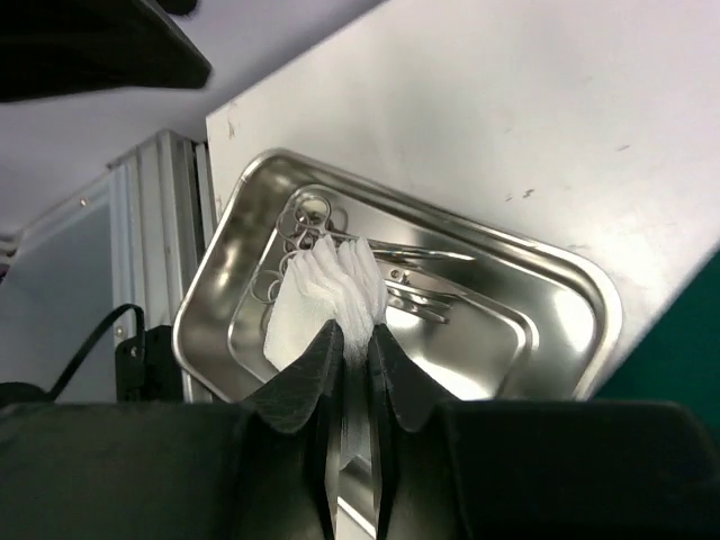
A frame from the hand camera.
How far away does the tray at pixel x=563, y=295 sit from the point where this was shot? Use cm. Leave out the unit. 22.4
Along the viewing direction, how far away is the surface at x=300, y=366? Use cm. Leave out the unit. 10.1
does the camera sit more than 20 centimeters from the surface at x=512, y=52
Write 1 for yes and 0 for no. 1
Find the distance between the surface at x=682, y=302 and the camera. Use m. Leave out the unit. 0.196
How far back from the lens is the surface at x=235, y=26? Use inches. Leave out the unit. 13.6
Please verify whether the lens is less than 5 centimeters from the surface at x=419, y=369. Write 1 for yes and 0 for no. 0
